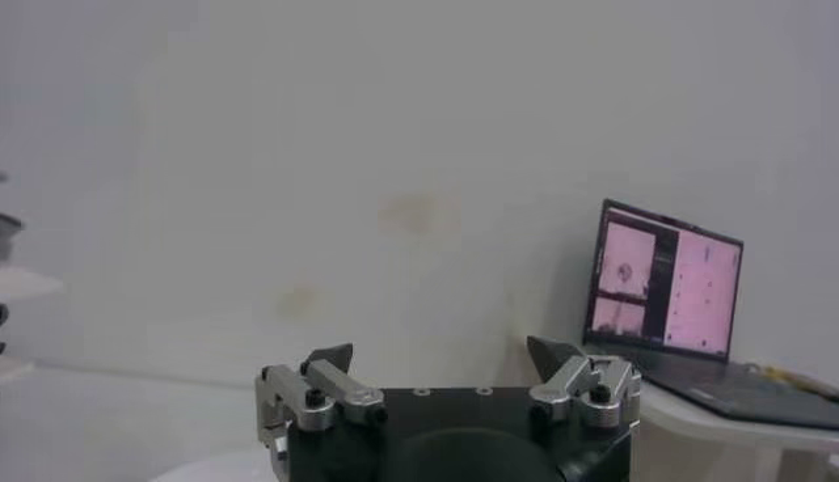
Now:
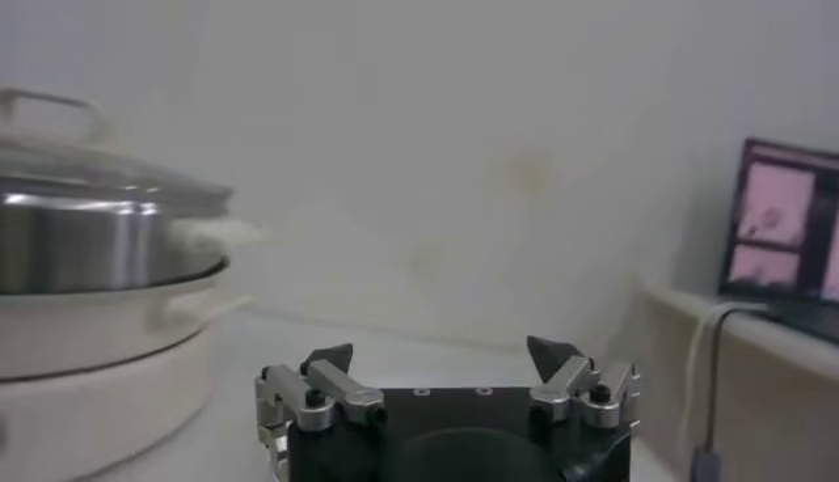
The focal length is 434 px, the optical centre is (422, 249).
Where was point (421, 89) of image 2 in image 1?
[300, 124]
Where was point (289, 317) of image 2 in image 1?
[121, 375]
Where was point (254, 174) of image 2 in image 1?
[88, 201]
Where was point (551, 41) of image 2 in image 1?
[435, 91]
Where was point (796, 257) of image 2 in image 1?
[644, 309]
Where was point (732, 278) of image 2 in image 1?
[593, 328]
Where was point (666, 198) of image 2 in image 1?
[538, 250]
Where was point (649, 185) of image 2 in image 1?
[523, 237]
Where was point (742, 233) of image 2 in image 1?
[602, 286]
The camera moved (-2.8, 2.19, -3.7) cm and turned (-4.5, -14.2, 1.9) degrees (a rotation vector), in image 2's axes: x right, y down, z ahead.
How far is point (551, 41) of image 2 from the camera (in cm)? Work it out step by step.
Match in image 1: (435, 91)
Lens distortion: small
With the camera's turn undone = (435, 91) rotated by (4.5, 14.2, -1.9) degrees = (542, 42)
Disparity in x = 542 − 551 = -9 px, too small to triangulate
Depth by eye ≈ 73.6 cm
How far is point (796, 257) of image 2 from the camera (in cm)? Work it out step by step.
Match in image 1: (644, 309)
Lens distortion: small
With the camera's turn undone = (644, 309) rotated by (4.5, 14.2, -1.9) degrees = (802, 272)
Disparity in y = 272 − 257 = 15 px
Pixels from centre = 272 − 249 = 23 px
Depth = (focal length × move down − pixels from centre × move ahead) / disparity = (434 × 2.19 − 23 × (-3.7)) / 15 = (950.46 − (-85.1)) / 15 = 1035.56 / 15 = 69.0 cm
